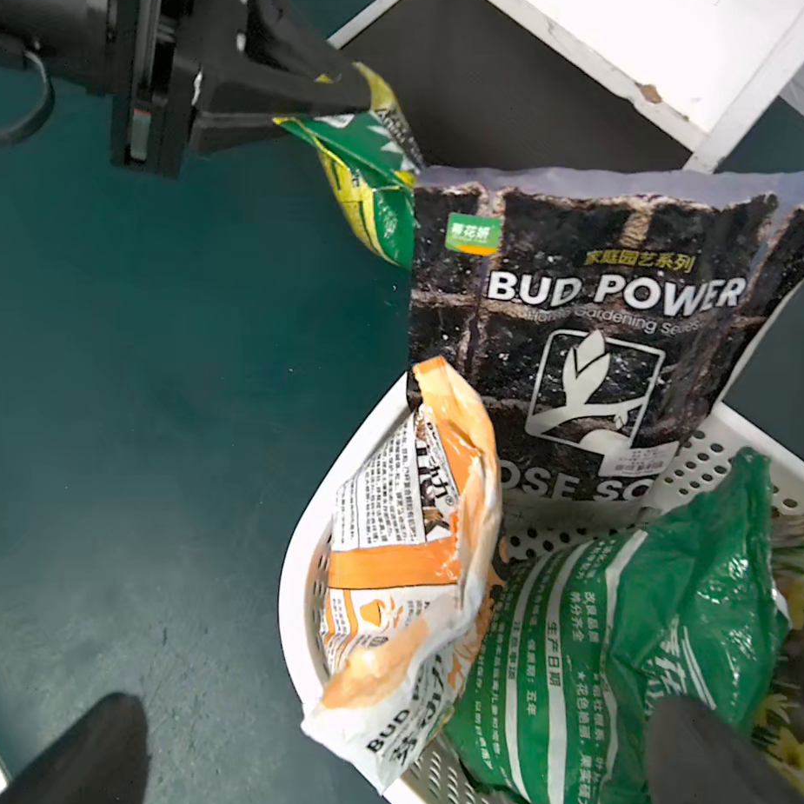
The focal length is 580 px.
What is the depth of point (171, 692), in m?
0.333
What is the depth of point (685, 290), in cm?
23.8
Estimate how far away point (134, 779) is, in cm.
9.2
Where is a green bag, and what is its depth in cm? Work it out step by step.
Location: (645, 615)
Edge pixels: (528, 803), (756, 453)
Span in the image = sqrt((756 - 528)^2 + (803 - 453)^2) = 418 px
True span ≈ 15.2 cm
Depth = focal length * true span / span in the image = 580 * 15.2 / 418 = 21.1 cm
